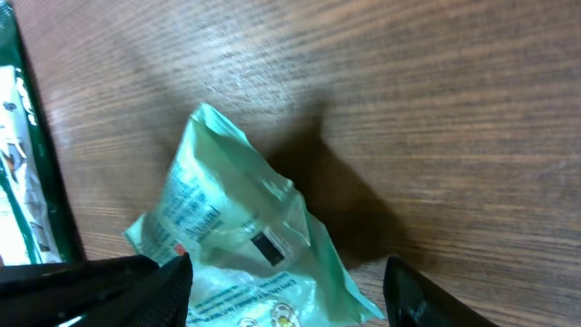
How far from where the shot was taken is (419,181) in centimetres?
9.3

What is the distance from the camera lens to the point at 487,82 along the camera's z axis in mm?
78

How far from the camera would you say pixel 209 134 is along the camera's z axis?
0.09 meters

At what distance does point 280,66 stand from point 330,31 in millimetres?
22

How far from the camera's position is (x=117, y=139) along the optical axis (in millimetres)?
169

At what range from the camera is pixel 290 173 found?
11.6 centimetres

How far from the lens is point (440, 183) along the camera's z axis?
3.54 inches

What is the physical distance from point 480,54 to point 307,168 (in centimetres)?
6.4

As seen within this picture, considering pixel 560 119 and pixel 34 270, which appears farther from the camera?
pixel 34 270

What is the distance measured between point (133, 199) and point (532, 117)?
0.19 meters

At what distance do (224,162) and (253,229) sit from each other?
0.02 m

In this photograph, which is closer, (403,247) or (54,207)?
(403,247)

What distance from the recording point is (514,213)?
8.2cm

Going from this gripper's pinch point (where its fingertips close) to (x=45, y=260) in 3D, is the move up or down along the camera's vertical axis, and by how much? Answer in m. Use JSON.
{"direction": "down", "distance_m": 0.039}

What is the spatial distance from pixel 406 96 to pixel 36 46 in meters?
0.23

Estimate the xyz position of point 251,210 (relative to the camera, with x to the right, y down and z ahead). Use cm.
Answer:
(-1.0, 1.4, 8.4)

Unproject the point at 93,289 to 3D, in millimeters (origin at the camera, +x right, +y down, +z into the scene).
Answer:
(-88, 57, 131)

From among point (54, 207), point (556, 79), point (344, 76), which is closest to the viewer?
point (556, 79)

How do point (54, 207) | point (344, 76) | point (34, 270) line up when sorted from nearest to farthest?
1. point (344, 76)
2. point (34, 270)
3. point (54, 207)

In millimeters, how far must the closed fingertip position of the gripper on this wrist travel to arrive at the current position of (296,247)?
15

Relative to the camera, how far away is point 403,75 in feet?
0.29

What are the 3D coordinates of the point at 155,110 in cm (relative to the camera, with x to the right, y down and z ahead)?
(-6.6, -2.6, 14.6)

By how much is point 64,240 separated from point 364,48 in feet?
0.83

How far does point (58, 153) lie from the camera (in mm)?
209

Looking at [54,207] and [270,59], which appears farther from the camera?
[54,207]

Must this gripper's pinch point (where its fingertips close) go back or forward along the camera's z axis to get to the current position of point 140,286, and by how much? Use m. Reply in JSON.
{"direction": "back", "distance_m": 0.024}

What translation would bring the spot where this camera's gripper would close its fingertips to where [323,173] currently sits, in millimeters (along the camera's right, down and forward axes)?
(13, -31, 14)
